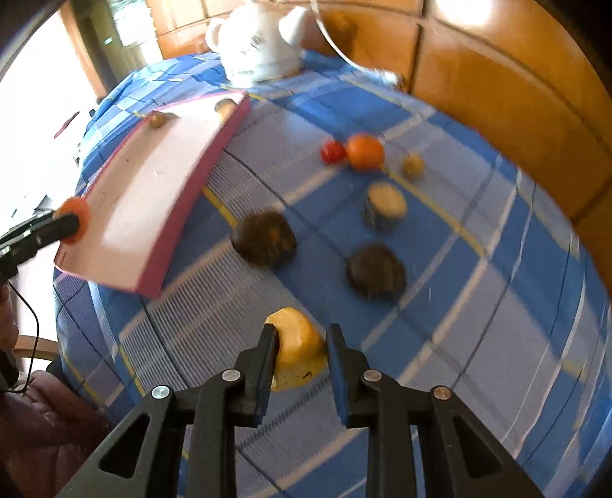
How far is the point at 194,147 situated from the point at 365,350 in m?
0.29

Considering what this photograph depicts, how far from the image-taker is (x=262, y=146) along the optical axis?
0.24 metres

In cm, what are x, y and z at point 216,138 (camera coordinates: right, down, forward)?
(-9.1, -13.9, 21.5)

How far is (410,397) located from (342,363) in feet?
0.10

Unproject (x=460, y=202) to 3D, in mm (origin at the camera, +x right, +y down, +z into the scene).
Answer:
(169, -70, 202)

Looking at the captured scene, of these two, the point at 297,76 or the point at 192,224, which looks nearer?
the point at 192,224

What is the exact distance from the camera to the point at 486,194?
0.20 meters

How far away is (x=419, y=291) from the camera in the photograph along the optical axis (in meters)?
0.17

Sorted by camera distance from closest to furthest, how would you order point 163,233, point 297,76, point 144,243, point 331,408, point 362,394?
point 362,394, point 331,408, point 163,233, point 144,243, point 297,76

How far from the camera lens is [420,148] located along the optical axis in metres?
0.23

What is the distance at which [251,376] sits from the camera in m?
0.08

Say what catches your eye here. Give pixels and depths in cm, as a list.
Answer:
- small tan fruit (413, 166): 20.1 cm
- red tomato (333, 152): 21.0 cm
- round cut slice (385, 206): 17.3 cm
- blue checked tablecloth (478, 268): 17.2 cm

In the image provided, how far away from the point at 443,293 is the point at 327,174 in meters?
0.15

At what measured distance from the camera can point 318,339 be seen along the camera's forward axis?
0.354 ft

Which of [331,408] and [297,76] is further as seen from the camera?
[297,76]

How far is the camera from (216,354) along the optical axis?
0.505ft

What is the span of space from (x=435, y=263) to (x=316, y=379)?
135 millimetres

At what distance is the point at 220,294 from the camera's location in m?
0.17
